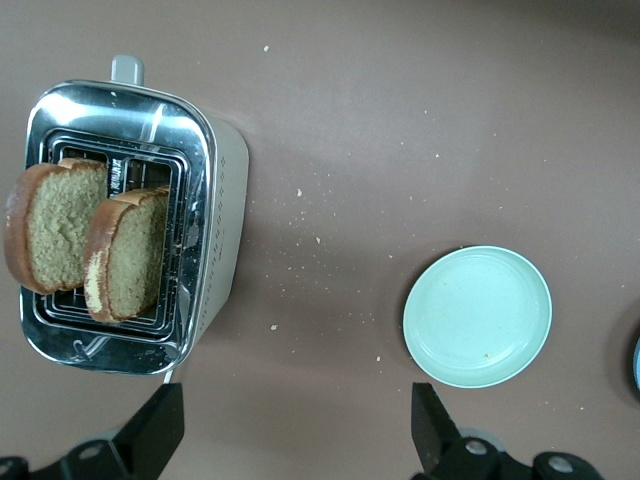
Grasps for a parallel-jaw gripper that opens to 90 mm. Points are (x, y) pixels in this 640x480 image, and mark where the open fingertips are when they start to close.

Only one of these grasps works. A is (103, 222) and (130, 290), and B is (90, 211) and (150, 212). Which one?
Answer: B

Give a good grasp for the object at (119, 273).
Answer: [[80, 264], [152, 254]]

